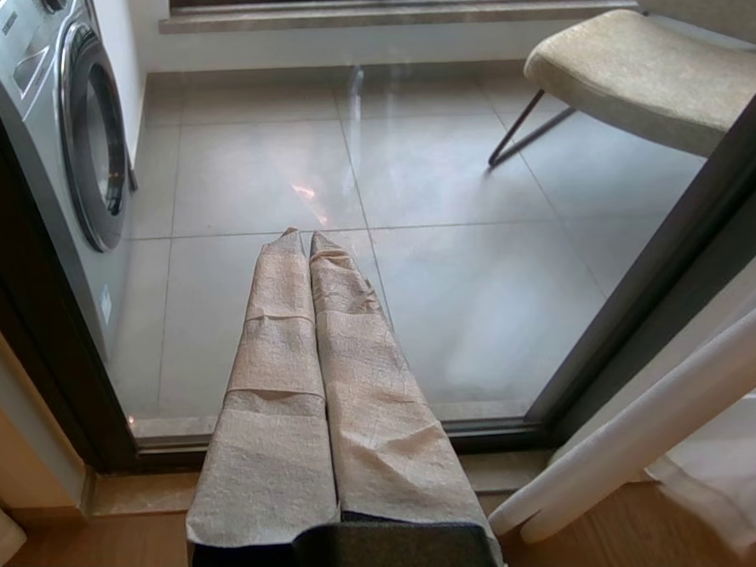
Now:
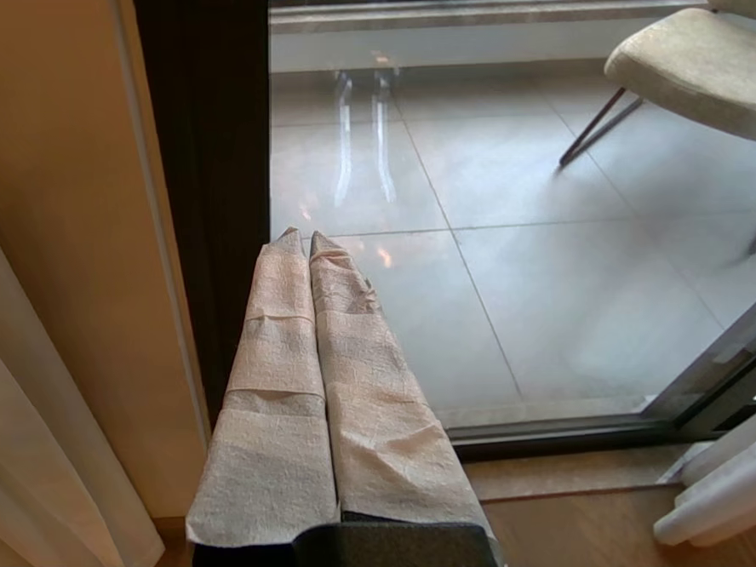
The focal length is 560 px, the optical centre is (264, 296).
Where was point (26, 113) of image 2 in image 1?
out of view
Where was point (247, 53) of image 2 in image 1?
out of view
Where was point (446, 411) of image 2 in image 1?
hidden
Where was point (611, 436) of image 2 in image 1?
[488, 440]
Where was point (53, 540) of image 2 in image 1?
out of view
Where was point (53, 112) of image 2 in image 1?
out of view
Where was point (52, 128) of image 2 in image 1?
out of view
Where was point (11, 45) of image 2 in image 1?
out of view
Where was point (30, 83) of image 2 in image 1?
out of view
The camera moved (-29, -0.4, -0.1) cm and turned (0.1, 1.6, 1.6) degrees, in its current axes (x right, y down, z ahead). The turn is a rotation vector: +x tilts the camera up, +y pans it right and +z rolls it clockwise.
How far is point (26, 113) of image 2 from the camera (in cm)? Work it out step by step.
In image 1: out of view, so can't triangulate
Depth ≈ 39.5 cm
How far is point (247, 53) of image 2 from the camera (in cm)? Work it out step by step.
In image 1: out of view, so can't triangulate
Depth ≈ 45.9 cm
